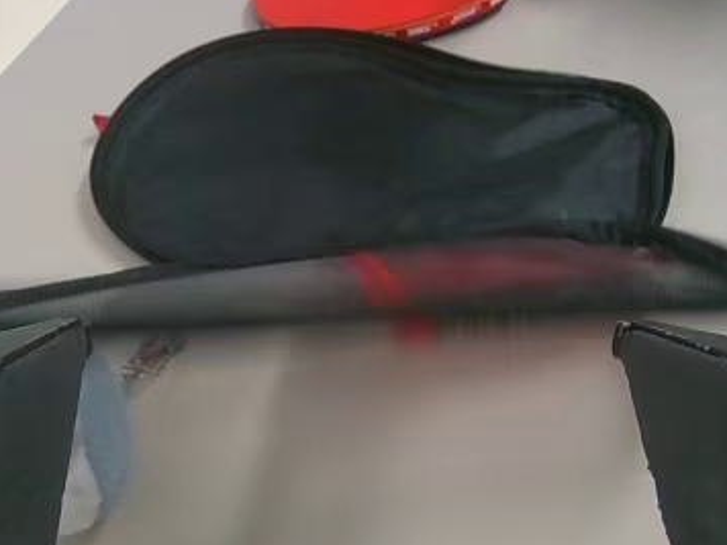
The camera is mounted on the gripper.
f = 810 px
Measured in 3D, the distance from the spot at pixel x=366, y=529 to the spot at pixel x=137, y=256 is 192 millimetres.
Looking through the camera, the spot at pixel x=366, y=529 is about 263 millimetres away.
The distance separating the spot at pixel x=585, y=45 and the spot at pixel x=1, y=205 is roughly 329 millimetres.
The spot at pixel x=276, y=521 lies at roughly 271 millimetres from the camera.
The segment joining the spot at pixel x=111, y=182 and the spot at pixel x=37, y=415 has a length of 353 millimetres.
Of the spot at pixel x=1, y=205 and the spot at pixel x=37, y=415, the one farther from the camera is the spot at pixel x=1, y=205.
The estimated depth of the spot at pixel x=111, y=182 from the camera is 416 millimetres.
